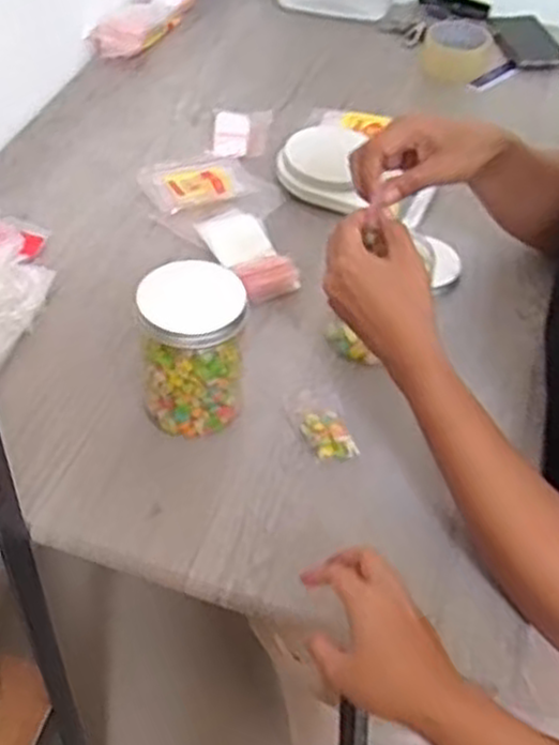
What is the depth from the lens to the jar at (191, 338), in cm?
69.8
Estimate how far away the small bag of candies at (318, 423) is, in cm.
72.1
